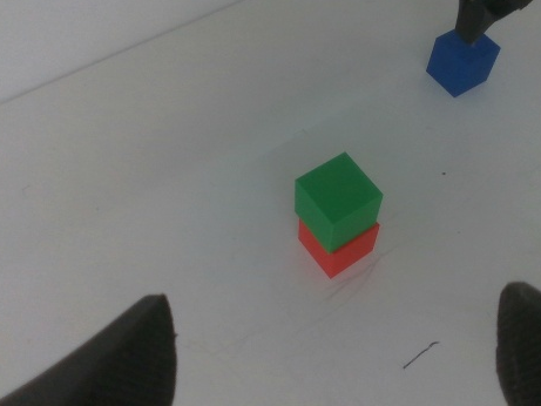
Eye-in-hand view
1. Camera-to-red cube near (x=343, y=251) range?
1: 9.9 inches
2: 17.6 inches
2: 17.6 inches
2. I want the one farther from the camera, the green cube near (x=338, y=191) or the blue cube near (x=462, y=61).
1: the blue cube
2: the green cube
1: the blue cube
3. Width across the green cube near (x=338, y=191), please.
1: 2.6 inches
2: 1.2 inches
1: 2.6 inches
